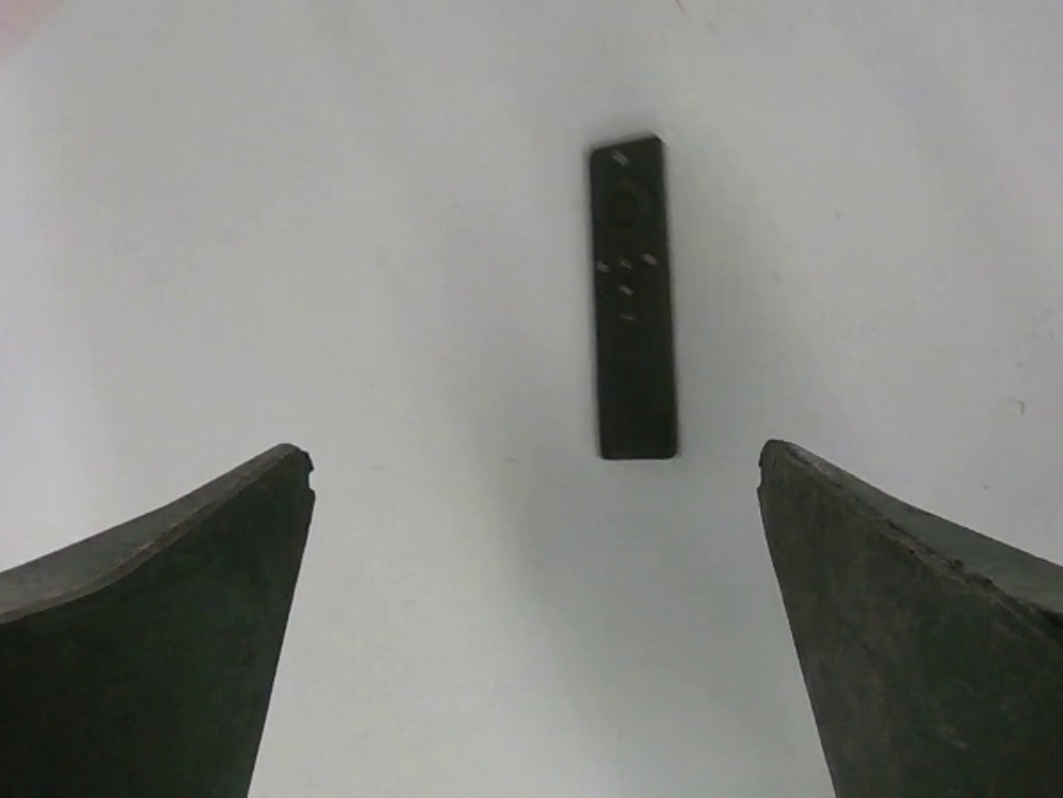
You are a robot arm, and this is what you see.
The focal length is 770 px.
> I want to know how far the remote at 627,173 is from the camera. Use inches.
14.6 inches
> Before I do anything, I need to know how wide the remote at 627,173 is. Use inches.
1.5 inches
> How much does the remote at 627,173 measure along its longest side in inches?
6.1 inches
